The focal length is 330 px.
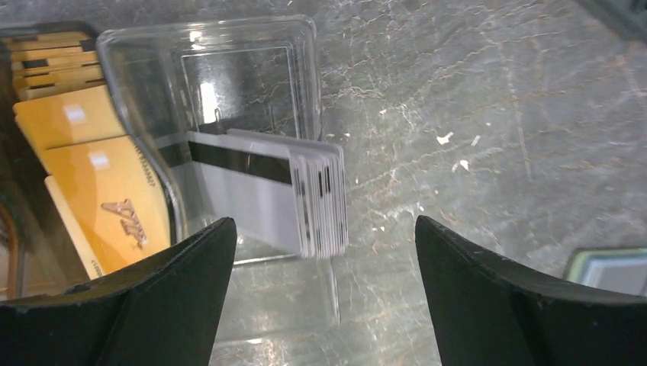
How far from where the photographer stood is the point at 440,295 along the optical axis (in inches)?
4.58

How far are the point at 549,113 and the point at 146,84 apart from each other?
0.828 ft

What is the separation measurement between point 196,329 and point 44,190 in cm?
14.6

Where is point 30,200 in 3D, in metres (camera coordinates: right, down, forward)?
(-0.163, 0.009, 0.179)

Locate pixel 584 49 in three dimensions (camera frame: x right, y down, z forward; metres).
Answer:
(0.161, -0.085, 0.205)

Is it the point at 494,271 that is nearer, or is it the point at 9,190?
the point at 494,271

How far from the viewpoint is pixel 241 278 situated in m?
0.243

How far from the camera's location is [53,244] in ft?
0.630

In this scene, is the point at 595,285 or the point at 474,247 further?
the point at 595,285

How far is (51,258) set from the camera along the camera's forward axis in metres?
0.194

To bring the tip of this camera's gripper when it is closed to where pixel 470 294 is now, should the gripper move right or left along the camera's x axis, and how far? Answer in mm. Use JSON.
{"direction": "right", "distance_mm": 42}

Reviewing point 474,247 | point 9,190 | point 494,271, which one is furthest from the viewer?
point 9,190

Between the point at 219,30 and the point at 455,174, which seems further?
the point at 455,174

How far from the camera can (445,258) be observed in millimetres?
111

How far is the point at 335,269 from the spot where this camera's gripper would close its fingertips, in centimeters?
11.0

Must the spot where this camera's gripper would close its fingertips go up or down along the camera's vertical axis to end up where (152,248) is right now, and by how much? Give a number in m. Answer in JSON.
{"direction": "down", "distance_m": 0.020}

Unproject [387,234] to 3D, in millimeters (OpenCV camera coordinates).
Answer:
(43, 37, 242)

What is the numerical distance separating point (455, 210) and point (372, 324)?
117mm

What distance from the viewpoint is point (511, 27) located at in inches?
7.70

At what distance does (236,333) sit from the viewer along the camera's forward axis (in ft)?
0.861

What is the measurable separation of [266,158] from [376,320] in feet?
0.605

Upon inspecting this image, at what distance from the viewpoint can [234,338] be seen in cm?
26.4

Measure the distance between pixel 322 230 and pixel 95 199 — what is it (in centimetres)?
12.9

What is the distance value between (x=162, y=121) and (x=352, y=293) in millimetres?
182

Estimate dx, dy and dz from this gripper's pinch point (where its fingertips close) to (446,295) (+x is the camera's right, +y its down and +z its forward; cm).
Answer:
(4.1, 1.9, -4.0)

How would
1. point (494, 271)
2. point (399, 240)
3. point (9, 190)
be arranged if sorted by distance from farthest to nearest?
point (399, 240), point (9, 190), point (494, 271)

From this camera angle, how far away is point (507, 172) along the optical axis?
233 millimetres
